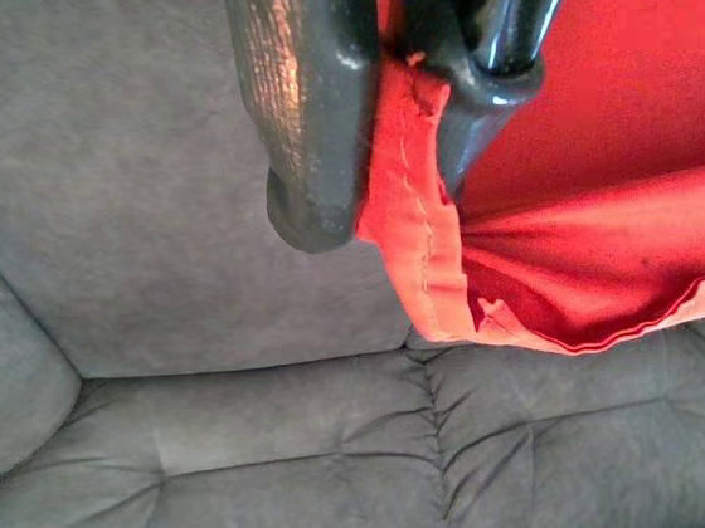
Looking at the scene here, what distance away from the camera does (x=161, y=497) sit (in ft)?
2.093

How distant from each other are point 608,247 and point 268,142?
6.9 cm

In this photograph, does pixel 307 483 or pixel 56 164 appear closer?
pixel 56 164

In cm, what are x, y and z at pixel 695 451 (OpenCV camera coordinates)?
(53.0, 29.1, 75.5)

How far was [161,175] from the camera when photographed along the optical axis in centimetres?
41.2

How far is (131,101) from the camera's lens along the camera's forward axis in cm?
37.1

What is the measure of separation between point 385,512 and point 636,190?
68.5 centimetres

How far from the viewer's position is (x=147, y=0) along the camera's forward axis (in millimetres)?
342

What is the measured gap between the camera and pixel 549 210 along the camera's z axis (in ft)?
0.319

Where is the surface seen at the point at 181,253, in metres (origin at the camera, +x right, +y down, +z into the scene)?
(-0.163, -0.010, 0.480)

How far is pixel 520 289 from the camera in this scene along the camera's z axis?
0.093 m

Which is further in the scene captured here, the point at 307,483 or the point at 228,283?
the point at 307,483

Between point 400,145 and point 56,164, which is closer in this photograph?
point 400,145

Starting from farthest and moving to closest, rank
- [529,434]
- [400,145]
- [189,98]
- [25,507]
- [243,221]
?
[529,434]
[25,507]
[243,221]
[189,98]
[400,145]

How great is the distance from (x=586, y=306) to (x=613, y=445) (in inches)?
30.88

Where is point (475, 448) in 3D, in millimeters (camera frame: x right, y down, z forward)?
(183, 276, 738)

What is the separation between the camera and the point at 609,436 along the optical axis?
29.37 inches

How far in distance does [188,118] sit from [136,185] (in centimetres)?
7.5

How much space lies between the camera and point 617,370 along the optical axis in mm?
783

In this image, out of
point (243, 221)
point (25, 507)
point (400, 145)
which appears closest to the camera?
point (400, 145)

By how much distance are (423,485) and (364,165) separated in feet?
2.405

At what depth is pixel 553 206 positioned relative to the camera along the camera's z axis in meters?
0.097
